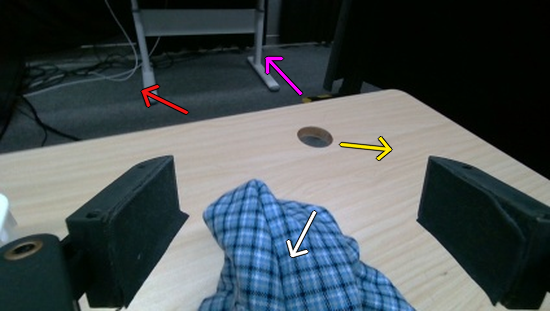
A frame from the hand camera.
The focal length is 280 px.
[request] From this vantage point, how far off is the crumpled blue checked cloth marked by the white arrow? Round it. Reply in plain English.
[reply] I'd say 15 centimetres.
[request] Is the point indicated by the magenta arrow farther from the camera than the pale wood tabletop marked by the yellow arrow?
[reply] yes
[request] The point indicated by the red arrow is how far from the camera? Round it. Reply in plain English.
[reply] Its depth is about 166 centimetres.
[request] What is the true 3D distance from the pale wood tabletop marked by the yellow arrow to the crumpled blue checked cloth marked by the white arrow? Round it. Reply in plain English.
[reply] approx 29 centimetres
